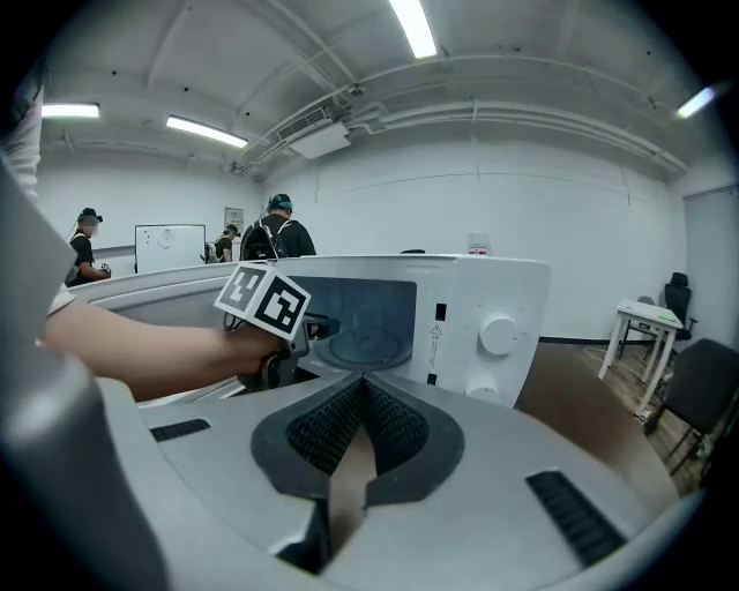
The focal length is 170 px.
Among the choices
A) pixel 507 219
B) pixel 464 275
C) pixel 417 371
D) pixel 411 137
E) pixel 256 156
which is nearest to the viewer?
pixel 464 275

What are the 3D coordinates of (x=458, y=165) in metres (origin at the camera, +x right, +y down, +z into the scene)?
(1.194, -1.611, 1.824)

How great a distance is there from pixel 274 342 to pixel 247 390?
0.673 ft

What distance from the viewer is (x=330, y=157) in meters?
2.636

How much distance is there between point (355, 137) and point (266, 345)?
341.2cm

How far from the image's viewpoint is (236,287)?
178 mm

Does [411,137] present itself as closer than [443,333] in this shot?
No

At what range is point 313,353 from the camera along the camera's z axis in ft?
1.193

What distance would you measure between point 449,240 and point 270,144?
134.80 inches

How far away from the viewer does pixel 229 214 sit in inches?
114.79

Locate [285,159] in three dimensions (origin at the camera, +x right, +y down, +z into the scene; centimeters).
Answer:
(-165.0, -266.0, 289.4)

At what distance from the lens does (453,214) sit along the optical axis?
1974 mm

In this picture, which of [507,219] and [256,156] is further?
[256,156]

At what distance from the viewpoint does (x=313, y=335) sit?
0.261 m

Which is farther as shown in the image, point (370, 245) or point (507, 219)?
point (370, 245)

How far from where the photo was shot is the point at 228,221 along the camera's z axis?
2.922 meters

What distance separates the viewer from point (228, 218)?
9.554ft

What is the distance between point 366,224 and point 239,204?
292.2cm

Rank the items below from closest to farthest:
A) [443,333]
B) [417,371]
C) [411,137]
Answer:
1. [443,333]
2. [417,371]
3. [411,137]

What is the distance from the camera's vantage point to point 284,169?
10.306 feet

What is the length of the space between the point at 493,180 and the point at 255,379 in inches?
106.38

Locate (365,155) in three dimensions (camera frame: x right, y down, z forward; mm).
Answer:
(-19, -2133, 2364)

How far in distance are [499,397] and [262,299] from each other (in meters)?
0.282
